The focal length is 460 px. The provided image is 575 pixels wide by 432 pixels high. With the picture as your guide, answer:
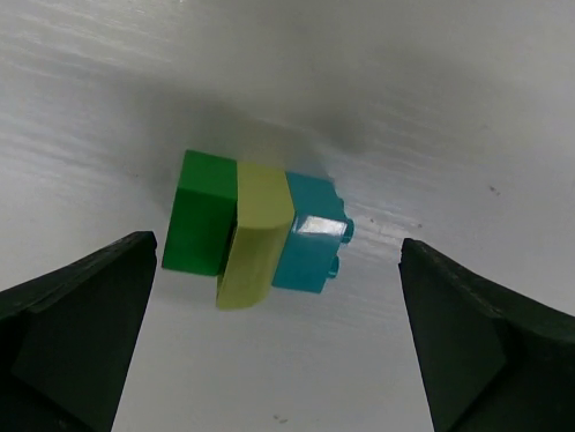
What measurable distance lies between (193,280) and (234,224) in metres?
0.06

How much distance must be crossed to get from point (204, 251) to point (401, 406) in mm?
165

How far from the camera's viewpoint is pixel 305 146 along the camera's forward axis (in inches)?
6.71

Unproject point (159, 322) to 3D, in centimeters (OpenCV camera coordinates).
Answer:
(-5.7, 4.7, 20.4)

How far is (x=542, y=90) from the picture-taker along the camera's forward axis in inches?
6.70

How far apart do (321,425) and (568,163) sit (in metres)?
0.18

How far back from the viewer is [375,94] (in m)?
0.16

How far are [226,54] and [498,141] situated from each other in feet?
0.36

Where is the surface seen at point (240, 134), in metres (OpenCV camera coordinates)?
(-0.017, -0.030, 0.166)

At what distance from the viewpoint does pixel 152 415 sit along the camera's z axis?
9.19 inches

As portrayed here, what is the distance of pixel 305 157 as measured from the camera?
0.567 feet

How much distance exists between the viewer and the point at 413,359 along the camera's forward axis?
0.23 m

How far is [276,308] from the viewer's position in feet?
0.68

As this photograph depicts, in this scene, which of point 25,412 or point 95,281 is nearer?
point 25,412

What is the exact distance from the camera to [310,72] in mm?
157

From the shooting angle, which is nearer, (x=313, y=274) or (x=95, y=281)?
(x=95, y=281)

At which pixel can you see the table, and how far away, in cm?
(443, 53), 15.9 cm

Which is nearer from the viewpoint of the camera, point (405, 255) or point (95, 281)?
point (95, 281)
